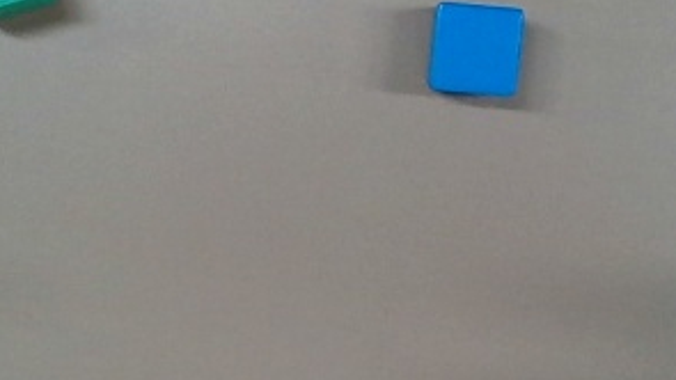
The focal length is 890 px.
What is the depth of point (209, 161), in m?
0.568
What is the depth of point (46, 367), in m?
0.598
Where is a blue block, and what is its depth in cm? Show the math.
Pixel: (477, 35)
Endpoints: (472, 94), (482, 5)
Size in the image = sqrt((482 - 472)^2 + (94 - 5)^2) = 90 px
Actual size ≈ 5.0 cm
Depth = focal length * actual size / size in the image = 890 * 5.0 / 90 = 49.4 cm
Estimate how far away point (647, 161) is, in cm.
55.2
